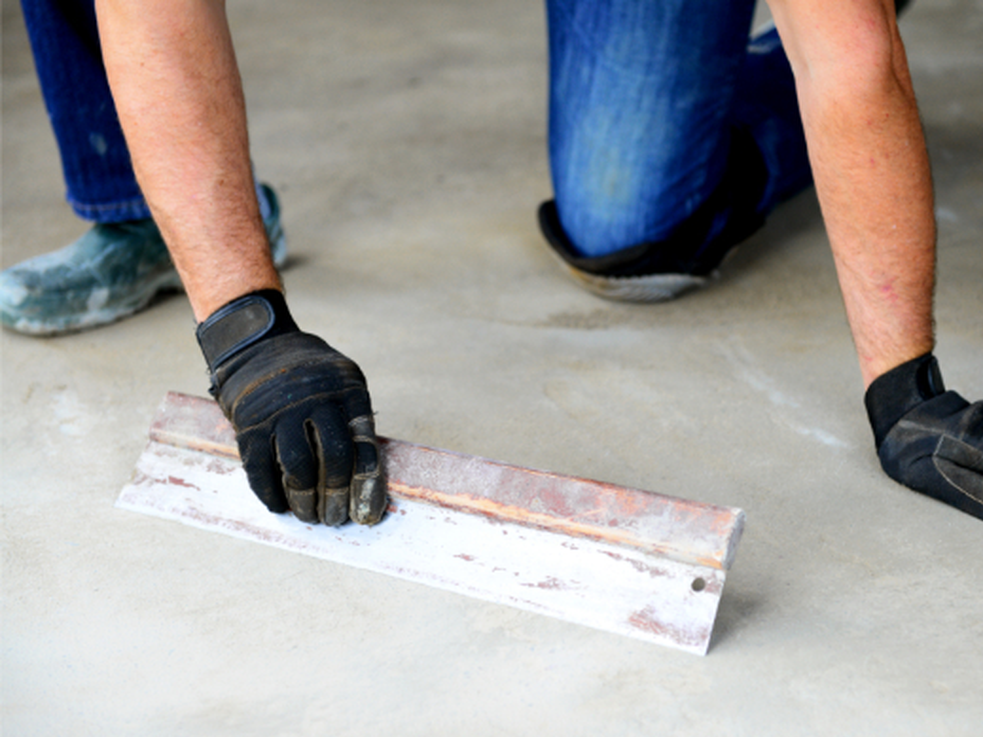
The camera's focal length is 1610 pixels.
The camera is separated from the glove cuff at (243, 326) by 1.33 m.
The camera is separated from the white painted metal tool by 1.28 m.
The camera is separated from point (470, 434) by 1.46 m.
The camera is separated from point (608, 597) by 1.23 m.
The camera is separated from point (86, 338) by 1.64 m.
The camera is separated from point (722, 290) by 1.73 m.
